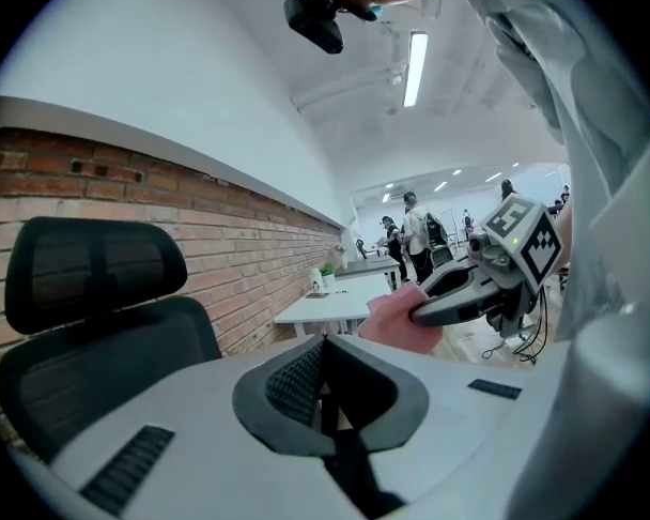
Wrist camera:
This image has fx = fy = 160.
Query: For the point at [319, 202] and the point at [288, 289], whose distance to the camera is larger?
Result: The point at [319, 202].
